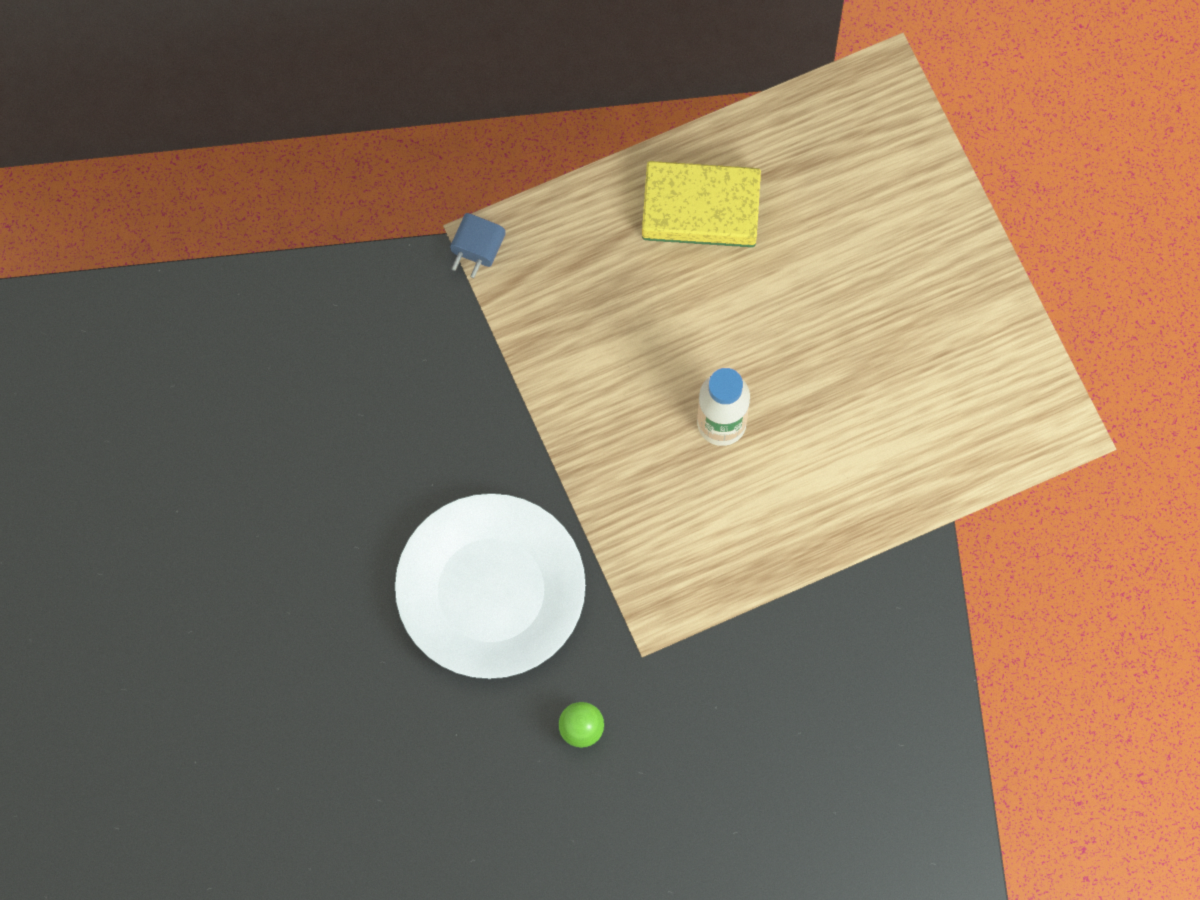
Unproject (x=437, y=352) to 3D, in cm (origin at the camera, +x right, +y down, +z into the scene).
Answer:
(-14.9, -8.9, 305.2)

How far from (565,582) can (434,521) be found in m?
0.130

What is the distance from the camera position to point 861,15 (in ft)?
12.450

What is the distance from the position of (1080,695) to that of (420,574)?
0.910 metres

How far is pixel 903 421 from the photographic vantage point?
9.938ft

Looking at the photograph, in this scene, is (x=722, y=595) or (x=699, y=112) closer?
(x=722, y=595)

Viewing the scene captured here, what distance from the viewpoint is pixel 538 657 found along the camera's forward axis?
9.679 feet

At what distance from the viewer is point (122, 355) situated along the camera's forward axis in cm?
305.2

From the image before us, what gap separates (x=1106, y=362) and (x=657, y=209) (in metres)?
0.810

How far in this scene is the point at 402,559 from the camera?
297.4 centimetres

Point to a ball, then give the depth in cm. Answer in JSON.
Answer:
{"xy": [581, 724], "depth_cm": 291.3}

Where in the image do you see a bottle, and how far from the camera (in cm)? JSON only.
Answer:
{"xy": [723, 407], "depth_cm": 293.3}

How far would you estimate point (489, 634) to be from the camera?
9.753 feet

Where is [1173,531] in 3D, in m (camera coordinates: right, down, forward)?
(0.623, 0.089, 3.622)

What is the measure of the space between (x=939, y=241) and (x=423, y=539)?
55.3 centimetres

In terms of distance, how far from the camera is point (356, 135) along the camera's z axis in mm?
3756

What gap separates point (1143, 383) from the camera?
12.040ft

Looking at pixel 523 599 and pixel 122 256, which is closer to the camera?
pixel 523 599
